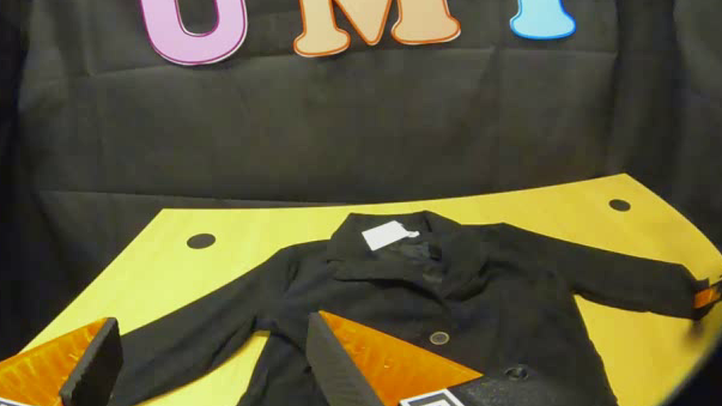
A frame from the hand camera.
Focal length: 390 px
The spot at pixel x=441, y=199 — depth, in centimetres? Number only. 83.9
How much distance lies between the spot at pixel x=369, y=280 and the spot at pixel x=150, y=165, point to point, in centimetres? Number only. 62.2
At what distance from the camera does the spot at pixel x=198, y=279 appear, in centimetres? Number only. 52.2
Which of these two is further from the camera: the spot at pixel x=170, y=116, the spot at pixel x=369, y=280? spot at pixel x=170, y=116
